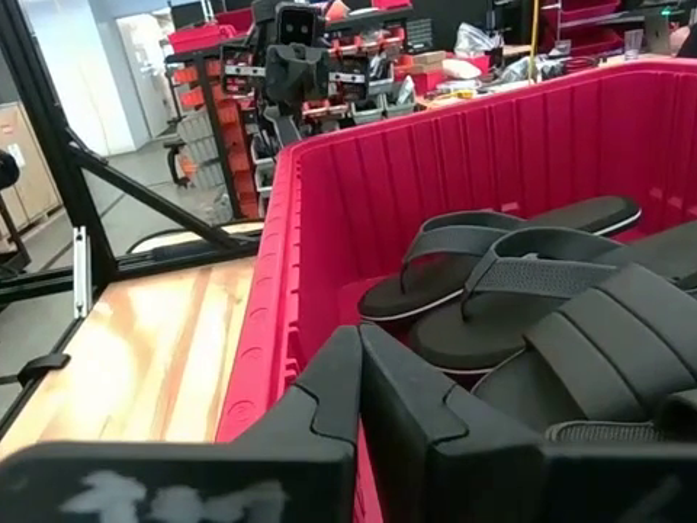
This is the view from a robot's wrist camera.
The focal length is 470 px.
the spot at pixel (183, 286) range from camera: 72.8cm
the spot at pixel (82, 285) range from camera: 70.3cm
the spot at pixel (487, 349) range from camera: 30.8cm
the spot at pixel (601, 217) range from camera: 44.8cm
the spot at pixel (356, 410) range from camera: 6.7cm
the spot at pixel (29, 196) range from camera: 389.4cm
